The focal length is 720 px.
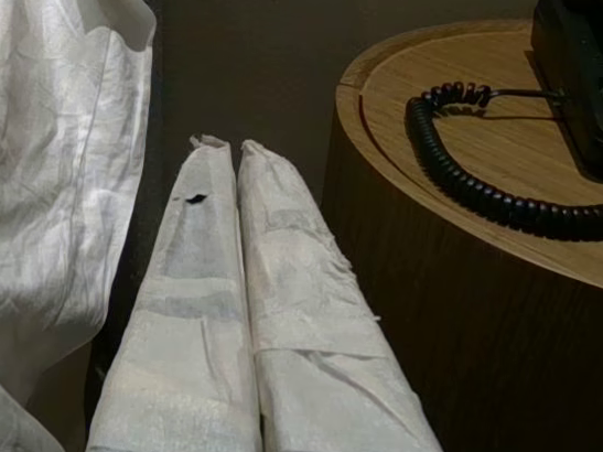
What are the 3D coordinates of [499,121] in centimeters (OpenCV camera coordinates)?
(12.9, -7.0, 51.4)

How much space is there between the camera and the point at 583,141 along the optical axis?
467mm

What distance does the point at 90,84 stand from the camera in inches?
16.55

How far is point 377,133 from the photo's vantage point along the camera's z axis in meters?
0.48

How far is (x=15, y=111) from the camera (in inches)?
14.38

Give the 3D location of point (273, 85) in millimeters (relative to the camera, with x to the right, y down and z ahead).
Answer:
(-31, -153, 793)

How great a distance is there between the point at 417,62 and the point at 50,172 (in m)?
0.31

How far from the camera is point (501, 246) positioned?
0.39 m

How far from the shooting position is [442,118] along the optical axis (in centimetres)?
50.9

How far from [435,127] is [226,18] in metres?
0.33

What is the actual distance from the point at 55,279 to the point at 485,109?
1.046ft

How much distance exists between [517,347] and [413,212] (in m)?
0.09

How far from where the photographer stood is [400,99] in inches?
20.68

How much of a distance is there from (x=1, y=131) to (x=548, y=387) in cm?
31.2

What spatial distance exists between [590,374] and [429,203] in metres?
0.11

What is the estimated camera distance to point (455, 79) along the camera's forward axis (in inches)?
22.06

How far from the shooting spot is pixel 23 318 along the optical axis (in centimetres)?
32.6

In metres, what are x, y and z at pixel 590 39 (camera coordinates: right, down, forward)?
(0.189, -0.125, 0.521)

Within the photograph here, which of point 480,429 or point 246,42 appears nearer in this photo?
point 480,429
